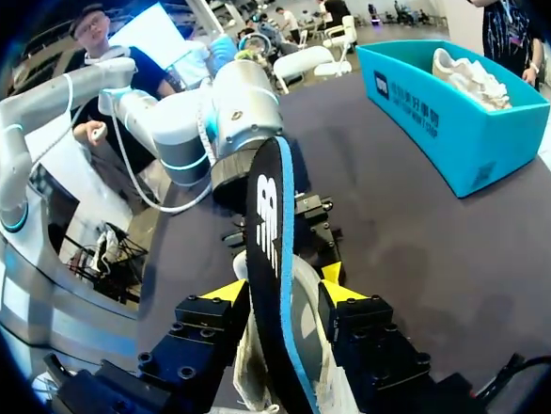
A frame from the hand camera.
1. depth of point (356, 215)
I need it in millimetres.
255 millimetres
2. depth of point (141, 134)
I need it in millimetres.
324 millimetres
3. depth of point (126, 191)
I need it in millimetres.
2315 millimetres
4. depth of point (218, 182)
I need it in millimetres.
161 millimetres
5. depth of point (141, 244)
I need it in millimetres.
2022 millimetres
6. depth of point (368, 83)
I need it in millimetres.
365 millimetres
